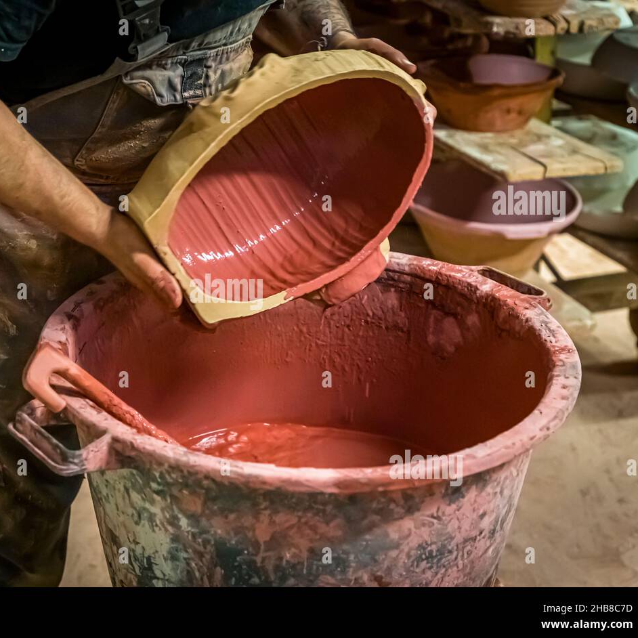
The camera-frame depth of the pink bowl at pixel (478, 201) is 2.74 m.
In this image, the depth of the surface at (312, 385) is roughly 1.97 m.
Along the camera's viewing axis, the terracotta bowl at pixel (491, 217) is 2.73 m out.
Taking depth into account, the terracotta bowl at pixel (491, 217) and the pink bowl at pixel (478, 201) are 0.04 m apart.
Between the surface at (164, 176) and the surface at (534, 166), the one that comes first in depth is the surface at (164, 176).
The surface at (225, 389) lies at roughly 1.95 m from the camera.
